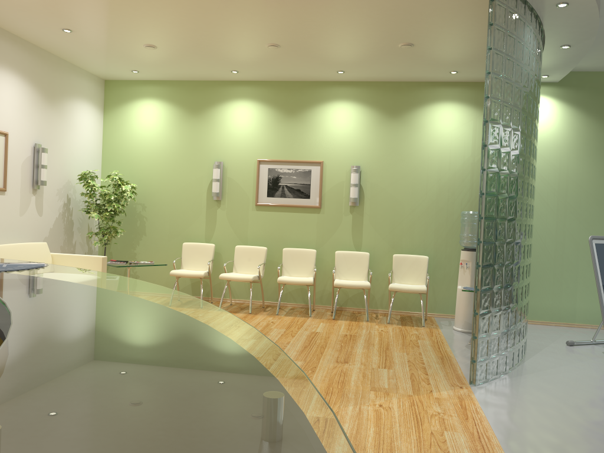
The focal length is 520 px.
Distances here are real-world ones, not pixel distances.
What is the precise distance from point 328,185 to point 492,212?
11.6 ft

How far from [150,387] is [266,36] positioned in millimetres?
5791

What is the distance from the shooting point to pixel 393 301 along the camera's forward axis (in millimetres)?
6916

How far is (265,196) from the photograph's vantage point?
25.7 feet

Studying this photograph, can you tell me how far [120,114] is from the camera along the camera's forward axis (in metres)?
8.18

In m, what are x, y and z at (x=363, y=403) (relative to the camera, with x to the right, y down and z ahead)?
(0.45, 1.29, 3.83)

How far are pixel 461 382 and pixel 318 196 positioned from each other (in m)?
3.88

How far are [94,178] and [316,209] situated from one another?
323 cm

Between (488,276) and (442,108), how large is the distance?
12.1ft

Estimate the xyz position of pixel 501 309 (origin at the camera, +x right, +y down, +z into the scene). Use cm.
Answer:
(175, 73, 459)

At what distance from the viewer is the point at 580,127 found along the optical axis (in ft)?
23.5

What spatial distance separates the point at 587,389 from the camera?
14.4 feet

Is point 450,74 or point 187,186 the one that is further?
point 187,186

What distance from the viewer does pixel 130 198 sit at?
8171 mm

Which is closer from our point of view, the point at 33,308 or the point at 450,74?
the point at 33,308

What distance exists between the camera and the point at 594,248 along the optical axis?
18.9ft

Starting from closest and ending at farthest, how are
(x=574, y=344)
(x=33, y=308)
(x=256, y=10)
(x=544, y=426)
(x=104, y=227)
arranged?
(x=33, y=308)
(x=544, y=426)
(x=256, y=10)
(x=574, y=344)
(x=104, y=227)

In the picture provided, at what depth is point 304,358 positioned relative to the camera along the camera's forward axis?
16.3 ft

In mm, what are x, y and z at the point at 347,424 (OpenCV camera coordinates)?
(294, 1293, 3407)

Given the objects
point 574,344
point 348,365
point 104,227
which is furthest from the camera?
point 104,227

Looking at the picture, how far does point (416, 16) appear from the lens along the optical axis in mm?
5107

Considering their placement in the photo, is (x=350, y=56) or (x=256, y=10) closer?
(x=256, y=10)

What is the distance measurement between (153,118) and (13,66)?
221cm
